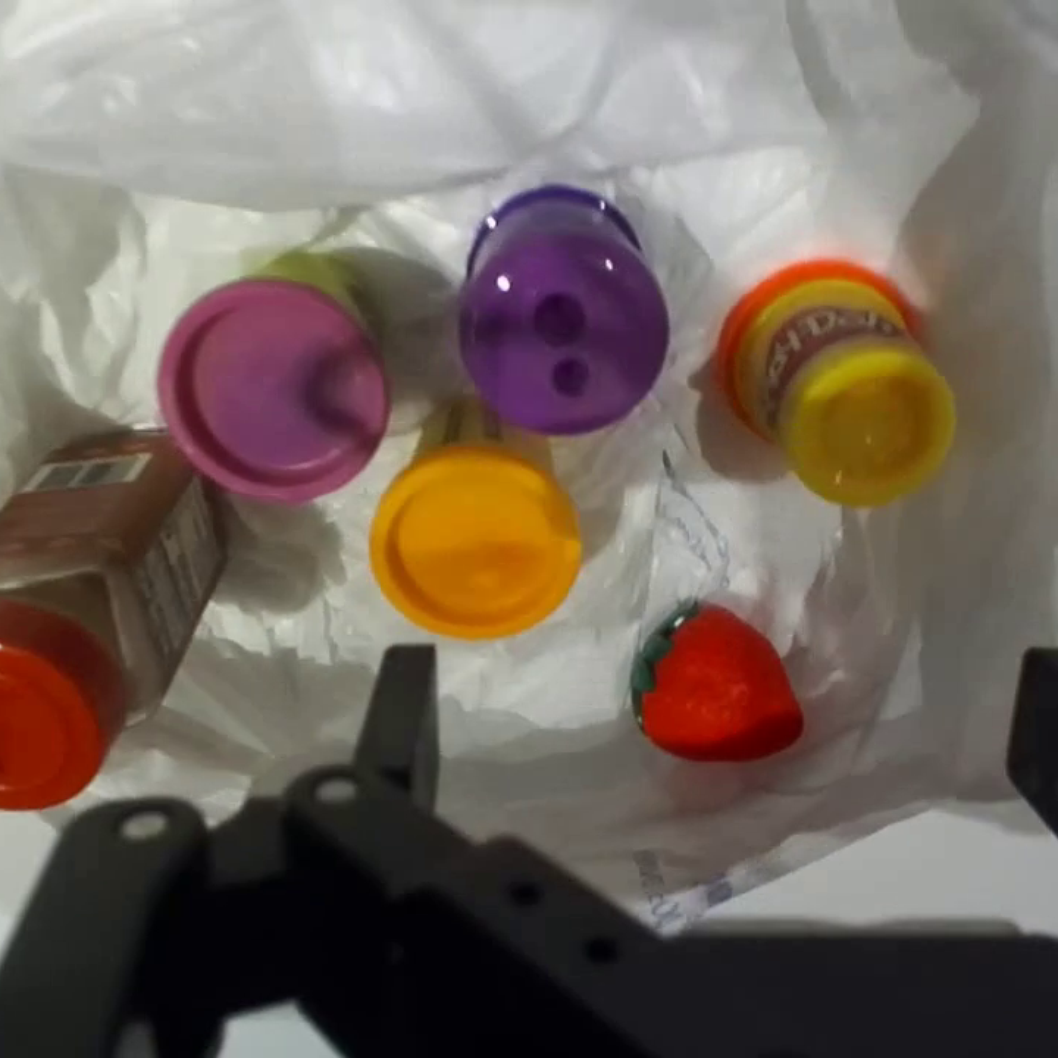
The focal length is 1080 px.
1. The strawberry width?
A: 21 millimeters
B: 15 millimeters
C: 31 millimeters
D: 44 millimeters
D
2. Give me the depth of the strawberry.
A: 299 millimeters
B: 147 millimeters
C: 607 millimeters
A
